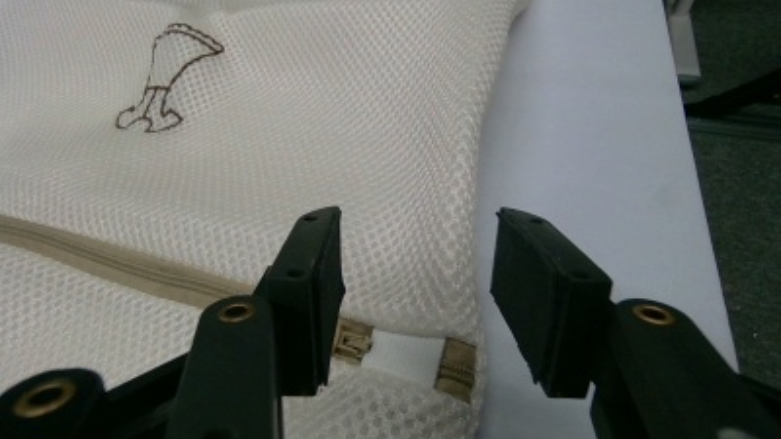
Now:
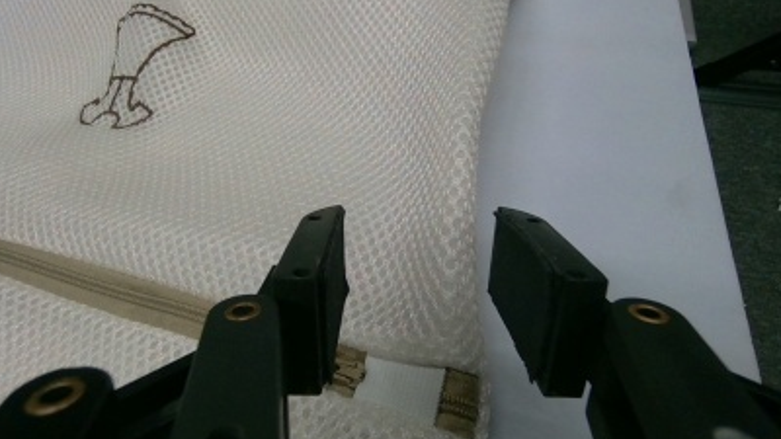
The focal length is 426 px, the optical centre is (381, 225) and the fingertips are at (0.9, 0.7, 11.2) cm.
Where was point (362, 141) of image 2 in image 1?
[373, 144]
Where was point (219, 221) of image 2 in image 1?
[242, 211]
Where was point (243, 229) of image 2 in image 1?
[263, 217]
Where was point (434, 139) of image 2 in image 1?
[439, 140]
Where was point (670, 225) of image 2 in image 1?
[657, 224]
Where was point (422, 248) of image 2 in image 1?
[426, 234]
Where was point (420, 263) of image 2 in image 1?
[424, 246]
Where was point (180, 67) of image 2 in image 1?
[209, 79]
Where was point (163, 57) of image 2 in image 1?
[194, 70]
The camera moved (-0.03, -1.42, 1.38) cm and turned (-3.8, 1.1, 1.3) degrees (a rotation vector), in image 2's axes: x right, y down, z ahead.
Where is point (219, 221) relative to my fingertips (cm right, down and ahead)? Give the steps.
Same point in image 1: (242, 211)
Lens distortion: small
Without the rotation = (242, 211) rotated by (3.8, -1.1, -1.3) degrees = (232, 186)
Parallax in y = 186 - 221 = -35 px
Pixels from centre = 186 - 225 = -39 px
Depth = (focal length × move down - pixels from centre × move ahead) / parallax = (426 × (-1.42) - (-39) × 1.38) / (-35) = (-604.92 - (-53.82)) / (-35) = -551.1 / (-35) = 15.7 cm
Right of the camera = (x - centre x) × depth / focal length = (219 - 381) × 15.7 / 426 = -6.0 cm
Down from the camera = (y - centre y) × depth / focal length = (221 - 225) × 15.7 / 426 = -0.1 cm
Offset = (right, down, depth) - fingertips = (-6.0, -0.1, 15.7) - (0.9, 0.7, 11.2) = (-6.9, -0.8, 4.5) cm
If I closed now, would that point be between the fingertips? no
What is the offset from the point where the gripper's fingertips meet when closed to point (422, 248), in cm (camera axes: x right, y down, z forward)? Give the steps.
Same point in image 1: (426, 234)
Lens distortion: small
Without the rotation = (426, 234) rotated by (3.8, -1.1, -1.3) degrees = (418, 205)
Parallax in y = 205 - 248 = -43 px
Pixels from centre = 205 - 225 = -20 px
Depth = (focal length × move down - pixels from centre × move ahead) / parallax = (426 × (-1.42) - (-20) × 1.38) / (-43) = (-604.92 - (-27.6)) / (-43) = -577.32 / (-43) = 13.4 cm
Right of the camera = (x - centre x) × depth / focal length = (422 - 381) × 13.4 / 426 = 1.3 cm
Down from the camera = (y - centre y) × depth / focal length = (248 - 225) × 13.4 / 426 = 0.7 cm
Offset = (right, down, depth) - fingertips = (1.3, 0.7, 13.4) - (0.9, 0.7, 11.2) = (0.4, 0.0, 2.2) cm
If I closed now, would that point be between the fingertips? no
